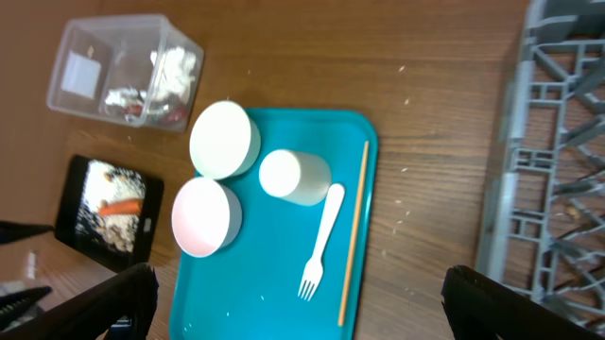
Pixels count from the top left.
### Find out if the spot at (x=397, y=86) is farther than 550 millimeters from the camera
No

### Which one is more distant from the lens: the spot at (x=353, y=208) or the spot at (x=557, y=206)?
spot at (x=353, y=208)

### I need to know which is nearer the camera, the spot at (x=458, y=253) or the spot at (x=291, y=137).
spot at (x=458, y=253)

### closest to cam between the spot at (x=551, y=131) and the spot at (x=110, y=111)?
spot at (x=551, y=131)

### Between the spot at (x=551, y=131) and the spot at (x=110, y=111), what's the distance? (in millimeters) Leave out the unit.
778

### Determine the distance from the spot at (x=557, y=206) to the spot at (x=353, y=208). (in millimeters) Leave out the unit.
214

